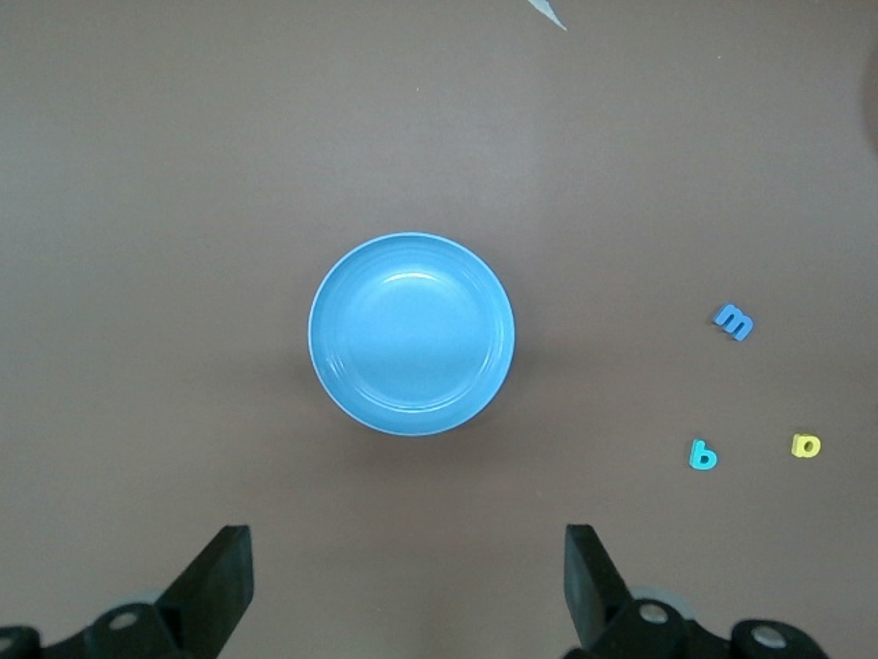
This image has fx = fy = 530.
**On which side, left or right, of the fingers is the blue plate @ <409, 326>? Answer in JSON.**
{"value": "left"}

